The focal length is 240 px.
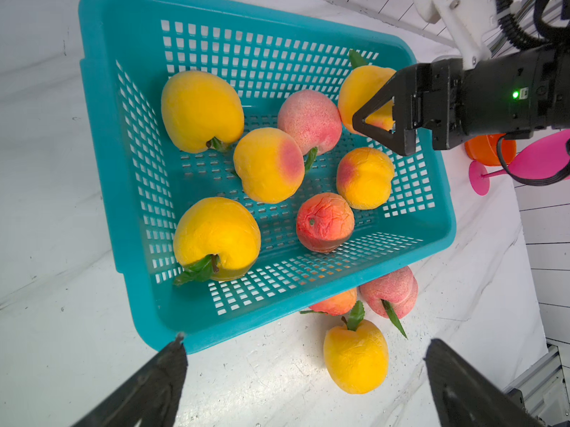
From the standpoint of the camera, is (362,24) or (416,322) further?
(362,24)

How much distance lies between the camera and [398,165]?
0.340 metres

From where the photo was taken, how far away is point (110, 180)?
0.164 metres

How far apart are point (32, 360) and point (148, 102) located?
9.27 inches

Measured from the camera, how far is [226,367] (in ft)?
0.883

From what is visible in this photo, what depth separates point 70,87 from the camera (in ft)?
0.827

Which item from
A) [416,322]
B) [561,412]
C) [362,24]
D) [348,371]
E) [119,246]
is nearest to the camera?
[119,246]

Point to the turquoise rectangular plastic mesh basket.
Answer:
(99, 148)

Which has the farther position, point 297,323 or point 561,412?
point 561,412

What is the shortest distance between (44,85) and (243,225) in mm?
231

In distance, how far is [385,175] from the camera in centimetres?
30.2

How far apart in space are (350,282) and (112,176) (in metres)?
0.203

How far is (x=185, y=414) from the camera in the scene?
0.817ft

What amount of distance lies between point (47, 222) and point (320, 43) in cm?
32.0

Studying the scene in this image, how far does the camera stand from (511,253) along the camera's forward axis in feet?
1.687

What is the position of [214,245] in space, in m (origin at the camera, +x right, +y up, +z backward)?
(-0.060, -0.027, -0.213)

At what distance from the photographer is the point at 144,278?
16.5 cm

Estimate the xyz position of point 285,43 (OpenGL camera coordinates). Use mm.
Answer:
(2, 172, -260)
